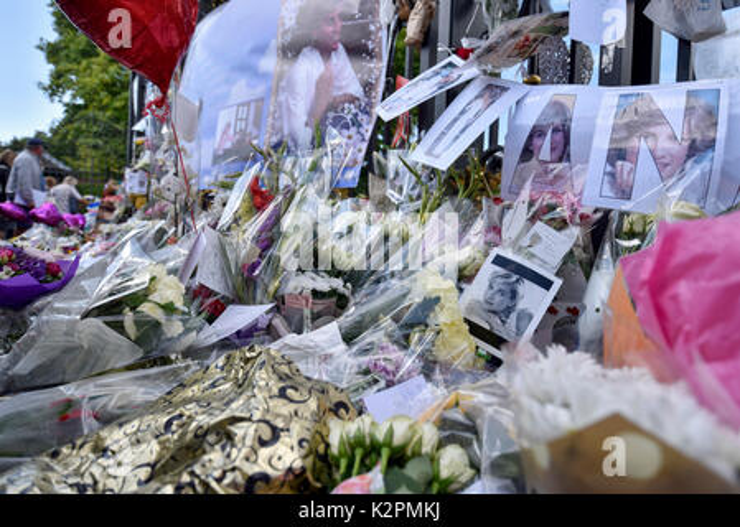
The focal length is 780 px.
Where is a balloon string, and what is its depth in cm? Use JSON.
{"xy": [183, 170], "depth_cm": 267.4}
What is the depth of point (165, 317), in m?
1.901
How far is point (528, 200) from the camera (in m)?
2.067
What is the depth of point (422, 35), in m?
3.319
